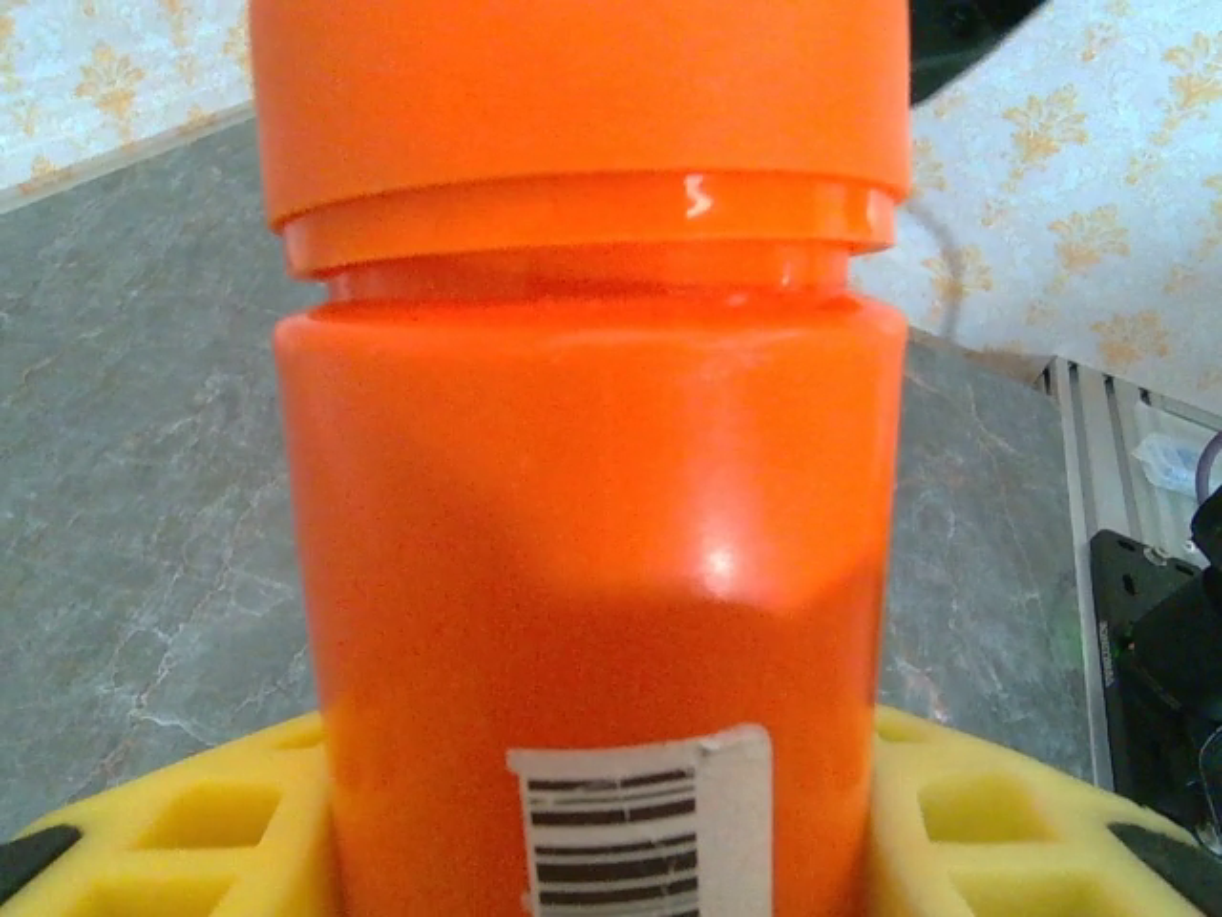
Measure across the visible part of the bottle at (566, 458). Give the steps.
True span ≈ 4.5 cm
Opposite edges: (291, 458), (894, 458)
Span in pixels = 894 − 291 = 603 px
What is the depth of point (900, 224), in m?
0.614
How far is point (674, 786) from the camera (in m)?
0.052
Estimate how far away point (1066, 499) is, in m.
0.494
